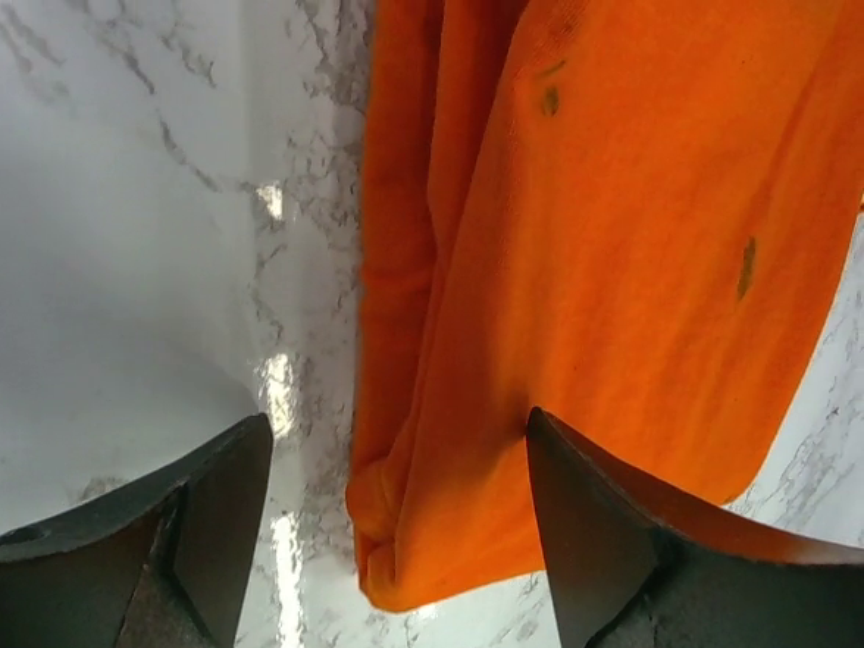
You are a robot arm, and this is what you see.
Input: Euclidean distance, fingertips → the orange cloth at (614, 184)?
1. 1.6in
2. 3.2in
Output: 2. 3.2in
